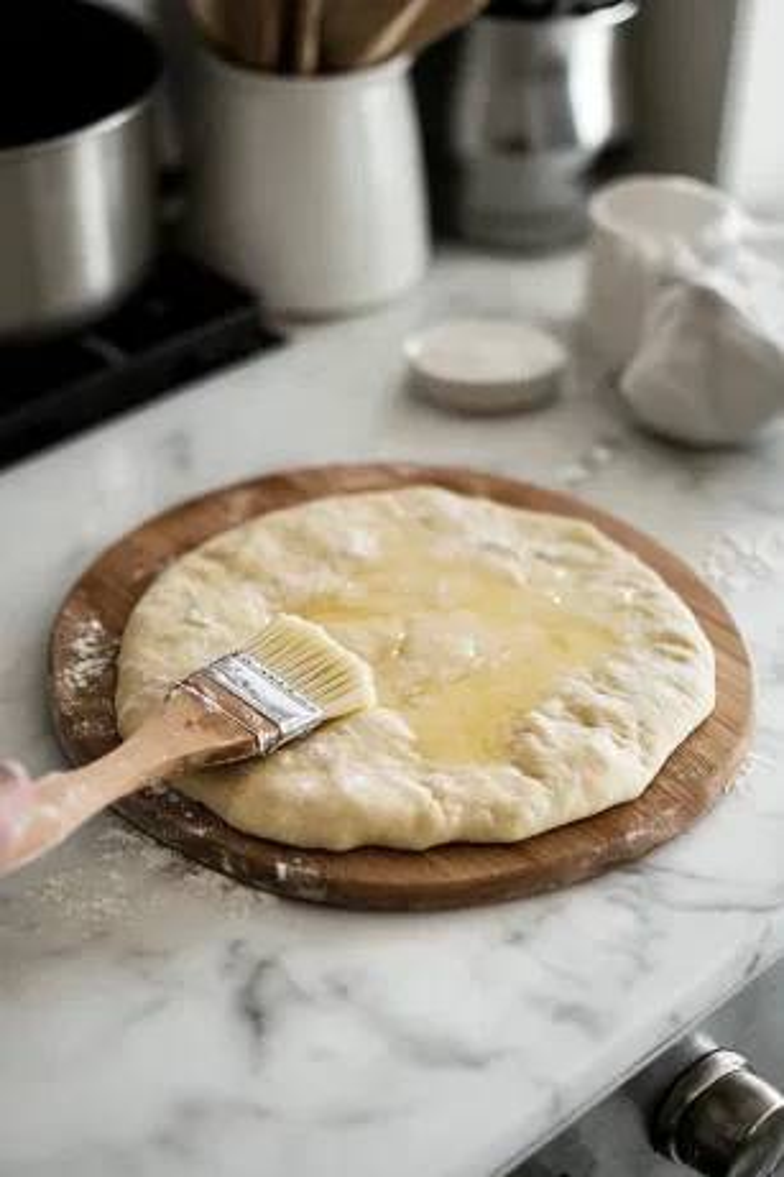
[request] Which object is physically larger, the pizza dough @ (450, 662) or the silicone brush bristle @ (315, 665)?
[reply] It'd be the pizza dough.
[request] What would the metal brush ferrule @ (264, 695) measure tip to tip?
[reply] It's 0.053 meters long.
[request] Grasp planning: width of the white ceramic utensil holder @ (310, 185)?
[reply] That'd be about 0.142 meters.
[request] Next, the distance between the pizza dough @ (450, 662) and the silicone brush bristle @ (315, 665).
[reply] Around 0.070 meters, point to point.
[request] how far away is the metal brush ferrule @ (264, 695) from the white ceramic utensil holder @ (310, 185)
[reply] Somewhere around 0.416 meters.
